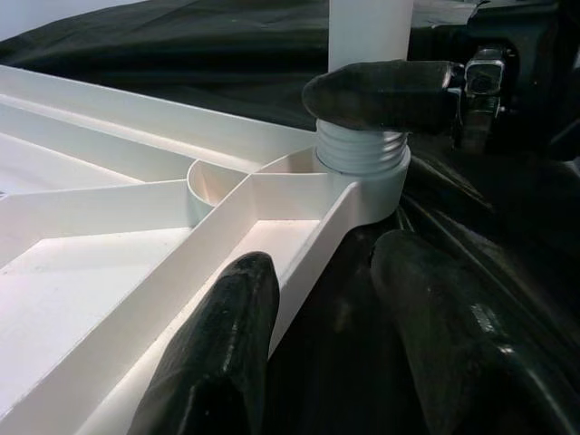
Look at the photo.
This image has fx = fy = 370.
**What's the depth of the spot at [517, 287] in this frame?
A. 16.1 centimetres
B. 124.6 centimetres
C. 31.8 centimetres
D. 63.0 centimetres**
A

**What distance separates the spot at [381, 281] from the spot at [372, 17]?
A. 53.3 centimetres
B. 17.7 centimetres
C. 10.2 centimetres
D. 30.7 centimetres**
C

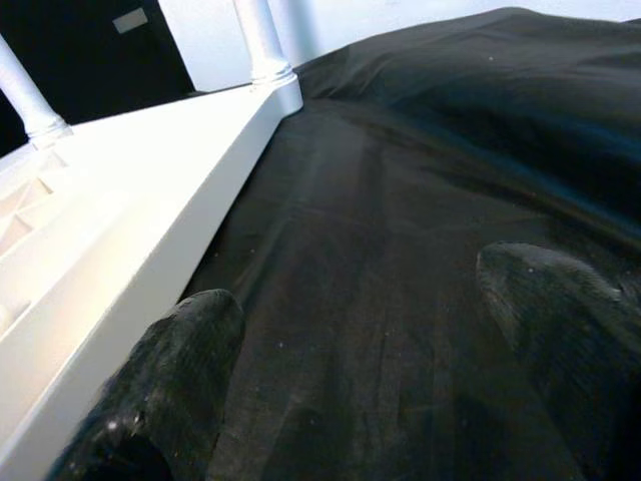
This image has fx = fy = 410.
**What's the depth of the spot at [95, 415] in this frame?
A. 6.0 centimetres
B. 2.8 centimetres**
A

**What distance separates the spot at [517, 227] from the spot at [253, 464]?
A. 8.9 centimetres
B. 31.3 centimetres
C. 16.7 centimetres
D. 4.8 centimetres**
C

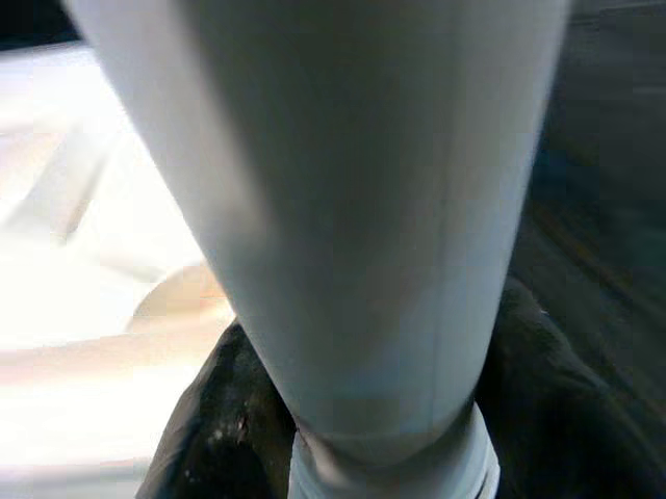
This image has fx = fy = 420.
**What's the depth of the spot at [377, 449] in this frame?
A. 10.5 centimetres
B. 6.4 centimetres**
B

**What distance separates the spot at [457, 355] from the spot at [213, 371]?
A. 3.6 centimetres
B. 2.1 centimetres**
A

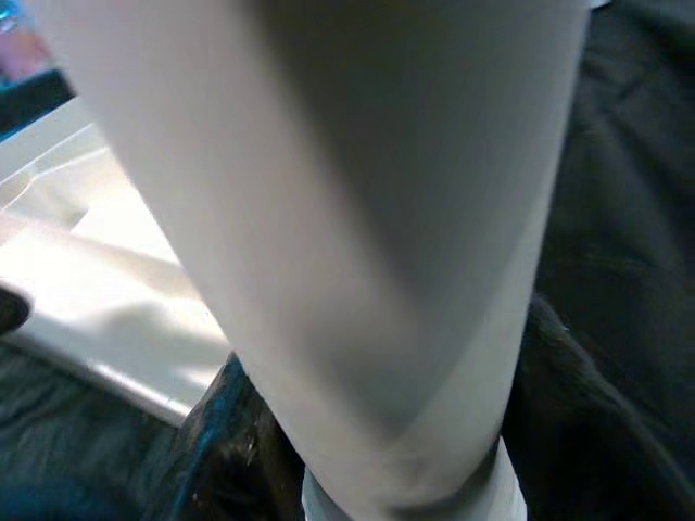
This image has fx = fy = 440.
**What's the depth of the spot at [242, 131] in this frame?
A. 3.8 centimetres
B. 7.1 centimetres**
A

**What distance separates the spot at [505, 493] from the spot at [253, 416]?
A. 4.2 centimetres
B. 1.4 centimetres
C. 2.5 centimetres
D. 0.8 centimetres**
A

